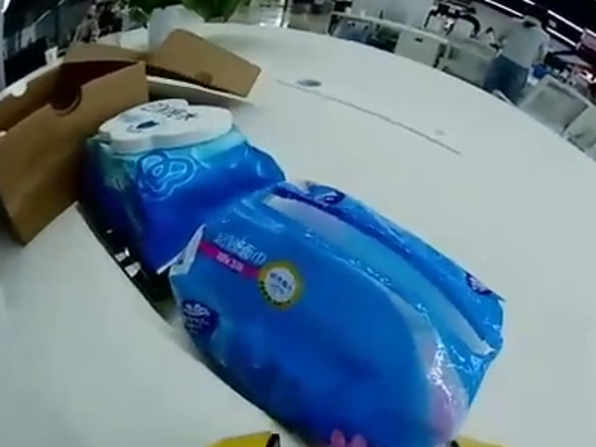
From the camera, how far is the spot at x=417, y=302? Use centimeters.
Around 10.2 cm

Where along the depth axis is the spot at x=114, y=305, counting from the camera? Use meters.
Around 0.158 m

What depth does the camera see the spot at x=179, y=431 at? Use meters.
Around 0.112 m

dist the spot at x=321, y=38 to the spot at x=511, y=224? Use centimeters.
Around 91.5 cm

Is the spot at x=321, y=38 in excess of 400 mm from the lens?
Yes

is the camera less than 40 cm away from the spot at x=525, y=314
Yes

